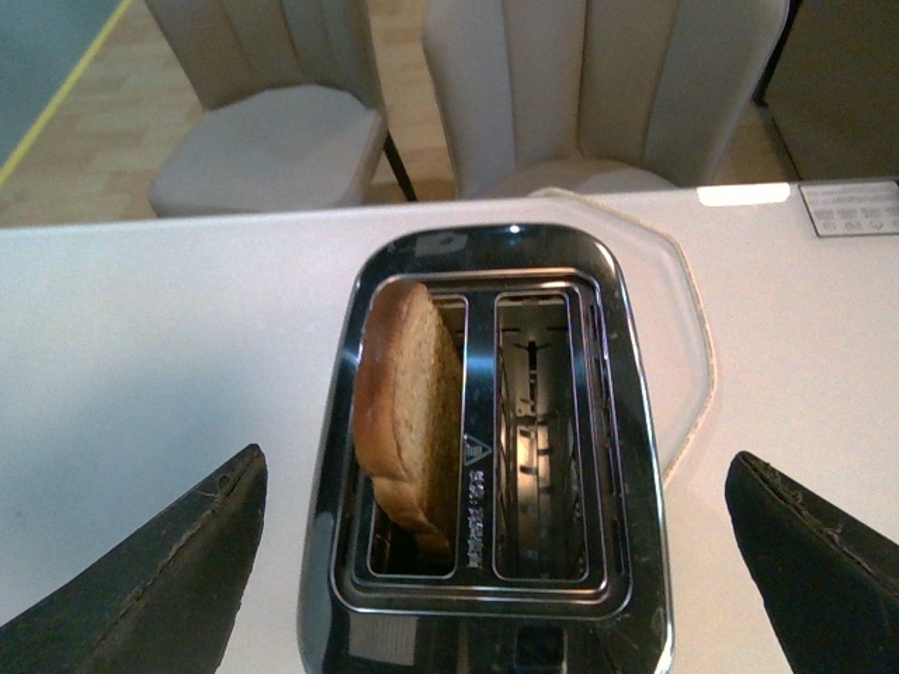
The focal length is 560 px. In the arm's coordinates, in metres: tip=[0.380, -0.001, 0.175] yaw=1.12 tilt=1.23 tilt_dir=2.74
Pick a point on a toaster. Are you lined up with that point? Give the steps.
Toaster: at (485, 450)
Going straight down, the gripper lands at: (517, 648)
Offset right in the image ≈ -0.009 m
Offset up in the image ≈ 0.080 m
Image right, in the arm's axes = (cos(yaw), sin(yaw)) = (cos(1.12), sin(1.12)) = (0.436, 0.900)
Image up, in the arm's axes = (-sin(yaw), cos(yaw)) = (-0.900, 0.436)
Move = offset right * image right + offset up * image up = -0.009 * (0.436, 0.900) + 0.080 * (-0.900, 0.436) = (-0.076, 0.027) m
Goal = tip + move = (0.380, -0.001) + (-0.076, 0.027) = (0.304, 0.026) m
Distance to move = sqrt((-0.076)^2 + 0.027^2) = 0.081 m
Lined up (within 0.02 m)? 0.081 >= 0.02, so no
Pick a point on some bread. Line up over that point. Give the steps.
Bread: at (409, 407)
Going straight down, the gripper lands at: (517, 648)
Offset right in the image ≈ -0.040 m
Offset up in the image ≈ 0.090 m
Image right, in the arm's axes = (cos(yaw), sin(yaw)) = (cos(1.12), sin(1.12)) = (0.436, 0.900)
Image up, in the arm's axes = (-sin(yaw), cos(yaw)) = (-0.900, 0.436)
Move = offset right * image right + offset up * image up = -0.040 * (0.436, 0.900) + 0.090 * (-0.900, 0.436) = (-0.098, 0.003) m
Goal = tip + move = (0.380, -0.001) + (-0.098, 0.003) = (0.282, 0.002) m
Distance to move = sqrt((-0.098)^2 + 0.003^2) = 0.098 m
Lined up already (within 0.02 m)? 0.098 >= 0.02, so no
